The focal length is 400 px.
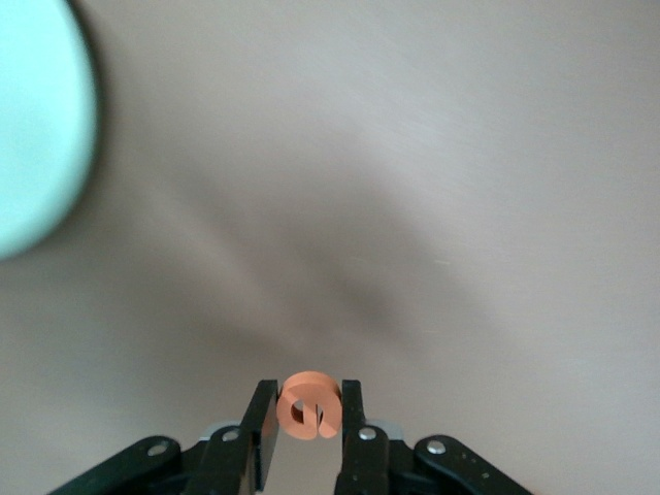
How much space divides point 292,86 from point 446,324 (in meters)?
0.166

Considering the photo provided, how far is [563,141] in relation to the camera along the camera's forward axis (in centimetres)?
21.6

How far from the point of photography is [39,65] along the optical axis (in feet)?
0.722

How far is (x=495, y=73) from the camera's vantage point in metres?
0.211

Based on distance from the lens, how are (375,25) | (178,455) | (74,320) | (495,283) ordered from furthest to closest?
(74,320) > (495,283) > (375,25) > (178,455)

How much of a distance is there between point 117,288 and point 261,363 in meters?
0.104

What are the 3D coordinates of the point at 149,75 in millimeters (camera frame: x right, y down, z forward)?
(-104, -99, 223)

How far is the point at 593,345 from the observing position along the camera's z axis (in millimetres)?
241

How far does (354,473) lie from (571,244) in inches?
7.77

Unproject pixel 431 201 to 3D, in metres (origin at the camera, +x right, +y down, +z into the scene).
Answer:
(0.056, -0.029, 0.228)

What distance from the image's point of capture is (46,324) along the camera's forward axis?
263 millimetres

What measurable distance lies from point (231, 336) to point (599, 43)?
10.42 inches

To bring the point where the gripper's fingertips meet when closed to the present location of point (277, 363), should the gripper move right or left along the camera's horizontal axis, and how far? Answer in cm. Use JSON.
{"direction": "left", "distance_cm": 2.5}

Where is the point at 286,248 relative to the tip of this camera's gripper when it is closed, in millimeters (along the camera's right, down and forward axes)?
(-18, -65, 76)

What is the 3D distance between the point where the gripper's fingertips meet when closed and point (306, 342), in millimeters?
89

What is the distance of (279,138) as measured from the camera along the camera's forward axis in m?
0.227

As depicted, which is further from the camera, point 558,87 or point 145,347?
point 145,347

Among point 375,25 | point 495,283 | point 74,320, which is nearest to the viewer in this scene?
point 375,25

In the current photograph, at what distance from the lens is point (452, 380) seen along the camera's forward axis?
25.2 centimetres

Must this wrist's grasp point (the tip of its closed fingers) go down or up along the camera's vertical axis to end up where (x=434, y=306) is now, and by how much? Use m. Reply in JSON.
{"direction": "up", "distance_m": 0.029}

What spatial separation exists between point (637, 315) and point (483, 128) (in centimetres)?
14.5

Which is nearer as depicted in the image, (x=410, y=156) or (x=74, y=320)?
(x=410, y=156)

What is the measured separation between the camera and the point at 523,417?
255 millimetres

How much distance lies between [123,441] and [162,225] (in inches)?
6.38

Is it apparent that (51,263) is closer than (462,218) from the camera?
No

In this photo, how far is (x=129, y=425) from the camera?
27.7cm

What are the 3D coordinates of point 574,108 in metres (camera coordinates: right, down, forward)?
(0.130, -0.077, 0.212)
